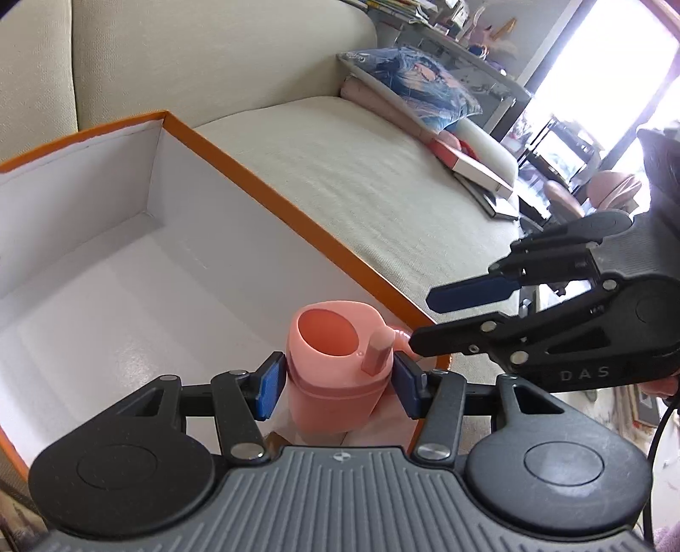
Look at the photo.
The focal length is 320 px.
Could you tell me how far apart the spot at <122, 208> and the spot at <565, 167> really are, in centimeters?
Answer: 221.0 cm
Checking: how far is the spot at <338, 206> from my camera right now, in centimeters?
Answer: 38.8 cm
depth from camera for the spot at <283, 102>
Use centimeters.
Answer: 58.8 cm
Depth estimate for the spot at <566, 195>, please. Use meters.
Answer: 1.422 m
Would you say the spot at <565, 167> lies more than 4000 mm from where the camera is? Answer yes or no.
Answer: no
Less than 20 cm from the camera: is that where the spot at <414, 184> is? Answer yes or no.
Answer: no
